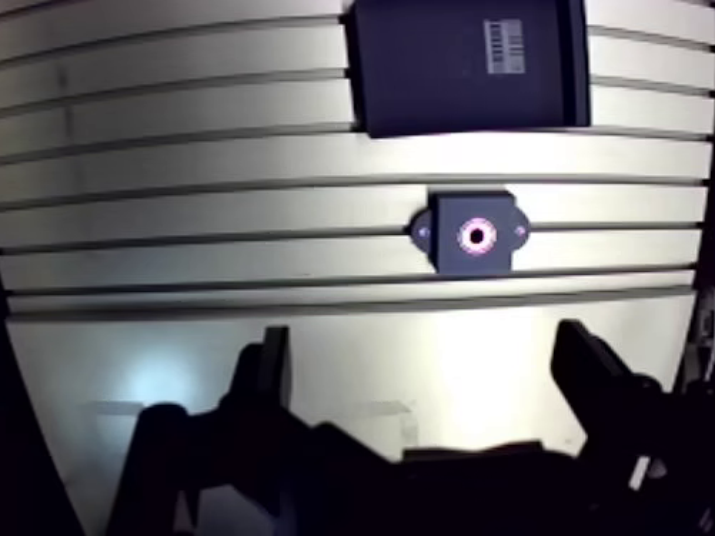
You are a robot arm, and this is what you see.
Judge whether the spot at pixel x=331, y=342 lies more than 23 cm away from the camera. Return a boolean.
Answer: true
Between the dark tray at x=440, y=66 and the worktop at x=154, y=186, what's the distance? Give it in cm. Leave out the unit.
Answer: 28.7
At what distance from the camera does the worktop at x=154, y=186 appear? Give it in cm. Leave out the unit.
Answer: 49.3
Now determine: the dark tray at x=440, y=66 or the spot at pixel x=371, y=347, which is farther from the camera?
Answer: spot at pixel x=371, y=347
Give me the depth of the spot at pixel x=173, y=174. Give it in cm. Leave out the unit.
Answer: 49.1
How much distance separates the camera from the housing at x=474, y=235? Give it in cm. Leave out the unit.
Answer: 51.0
